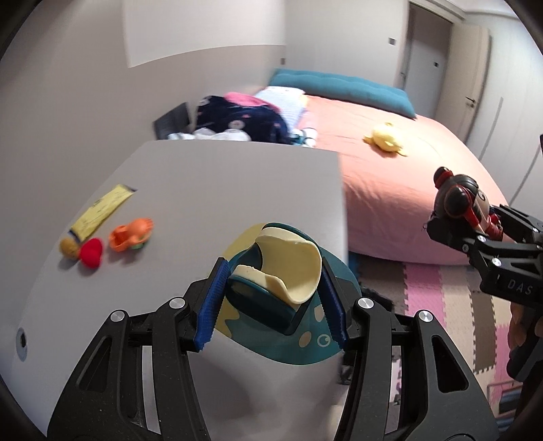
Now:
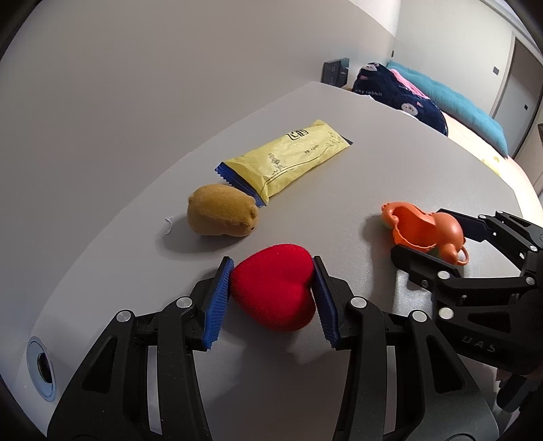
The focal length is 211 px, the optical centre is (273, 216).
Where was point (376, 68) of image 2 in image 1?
[208, 100]
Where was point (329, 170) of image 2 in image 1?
[115, 214]
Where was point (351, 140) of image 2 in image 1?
[136, 189]
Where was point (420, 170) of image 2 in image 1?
[175, 190]
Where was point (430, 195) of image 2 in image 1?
[172, 205]
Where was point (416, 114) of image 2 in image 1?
[243, 127]
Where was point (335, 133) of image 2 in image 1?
[122, 190]
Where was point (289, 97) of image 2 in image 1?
[121, 166]
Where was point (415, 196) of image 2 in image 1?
[158, 211]
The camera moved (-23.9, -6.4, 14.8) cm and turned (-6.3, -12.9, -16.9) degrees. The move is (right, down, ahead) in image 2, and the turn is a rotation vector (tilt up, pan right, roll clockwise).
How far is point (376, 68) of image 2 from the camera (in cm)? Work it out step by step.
In image 1: (208, 100)
Lens distortion: too large to triangulate
Depth ~ 41.9 cm
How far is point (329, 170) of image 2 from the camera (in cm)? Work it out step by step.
In image 1: (115, 214)
Lens distortion: too large to triangulate
Depth ~ 18.8 cm
